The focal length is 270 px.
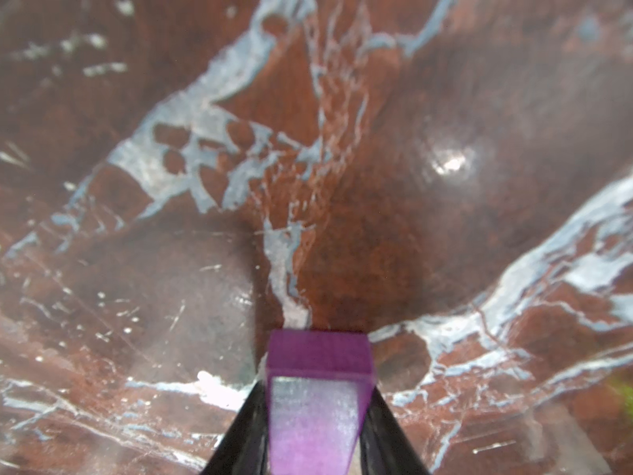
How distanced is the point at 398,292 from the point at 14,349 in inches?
4.85

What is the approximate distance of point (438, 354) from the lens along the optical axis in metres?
0.085

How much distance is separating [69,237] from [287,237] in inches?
2.11

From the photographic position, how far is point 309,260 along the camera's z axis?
2.67 inches

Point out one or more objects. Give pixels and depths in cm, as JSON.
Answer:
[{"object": "purple brick", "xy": [319, 354], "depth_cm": 7.5}]

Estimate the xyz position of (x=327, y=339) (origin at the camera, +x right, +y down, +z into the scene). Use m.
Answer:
(0.003, 0.028, 0.078)

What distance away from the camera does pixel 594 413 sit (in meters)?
0.103

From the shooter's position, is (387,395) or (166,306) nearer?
(166,306)

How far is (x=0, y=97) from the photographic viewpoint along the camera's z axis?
50mm

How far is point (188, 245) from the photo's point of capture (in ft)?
0.215

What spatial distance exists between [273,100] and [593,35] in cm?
5.6

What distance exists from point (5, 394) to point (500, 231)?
6.85 inches

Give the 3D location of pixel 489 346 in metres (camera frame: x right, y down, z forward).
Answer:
(0.054, 0.032, 0.084)

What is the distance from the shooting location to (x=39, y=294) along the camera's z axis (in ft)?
0.242

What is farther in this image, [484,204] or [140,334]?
[140,334]

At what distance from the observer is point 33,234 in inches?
2.53

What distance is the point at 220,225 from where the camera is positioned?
0.063 m
